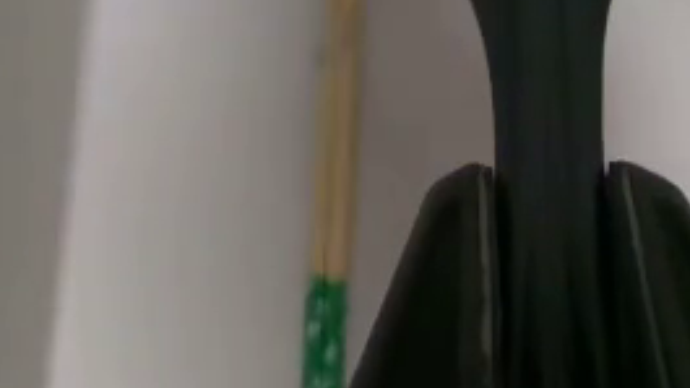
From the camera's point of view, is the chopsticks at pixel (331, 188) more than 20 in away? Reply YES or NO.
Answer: NO.
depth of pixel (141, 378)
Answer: 12 in.
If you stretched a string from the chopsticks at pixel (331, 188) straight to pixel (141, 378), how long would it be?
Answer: 4 in.
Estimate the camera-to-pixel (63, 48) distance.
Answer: 12 in.
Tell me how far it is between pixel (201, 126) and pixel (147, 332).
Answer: 3 in.
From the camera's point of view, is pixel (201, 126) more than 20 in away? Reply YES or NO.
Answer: NO.
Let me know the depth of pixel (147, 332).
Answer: 12 in.
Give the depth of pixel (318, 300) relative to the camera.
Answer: 12 in.
